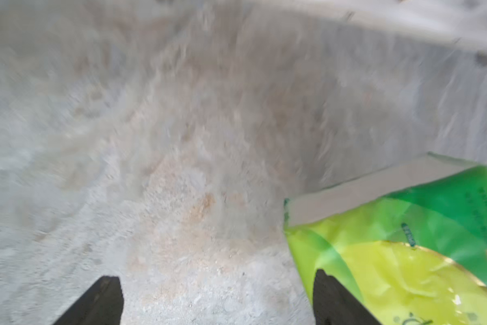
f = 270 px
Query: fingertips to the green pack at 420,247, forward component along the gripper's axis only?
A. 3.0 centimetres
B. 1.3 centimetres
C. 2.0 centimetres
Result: A. 3.0 centimetres
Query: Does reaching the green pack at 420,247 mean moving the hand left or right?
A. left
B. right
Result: B. right
